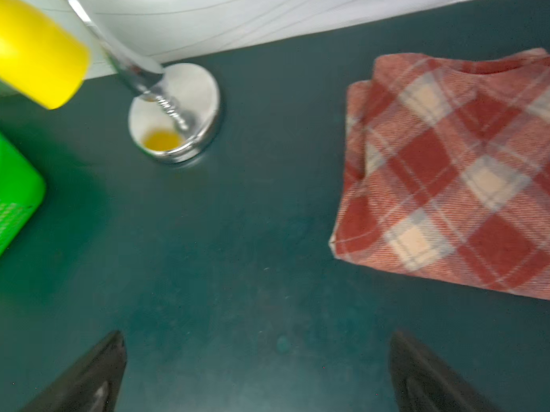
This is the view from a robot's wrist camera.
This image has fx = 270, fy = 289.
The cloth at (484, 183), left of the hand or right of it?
Should be right.
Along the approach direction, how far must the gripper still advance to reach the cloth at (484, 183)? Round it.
Something like 17 cm.
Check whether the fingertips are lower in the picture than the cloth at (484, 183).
Yes.
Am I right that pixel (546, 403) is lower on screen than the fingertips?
Yes.
